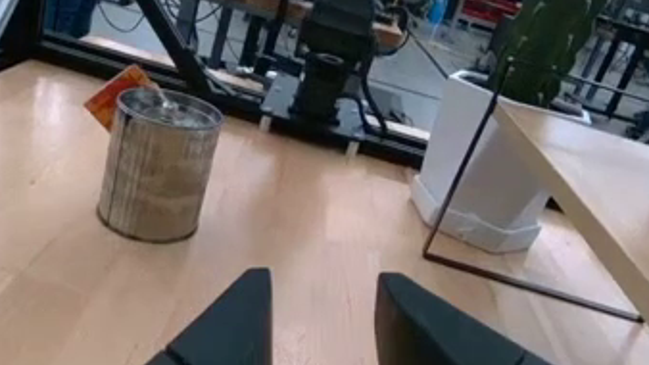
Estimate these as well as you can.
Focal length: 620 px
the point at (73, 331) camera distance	325 millimeters.
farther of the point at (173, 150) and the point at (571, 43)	The point at (571, 43).
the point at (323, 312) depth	419 millimeters.
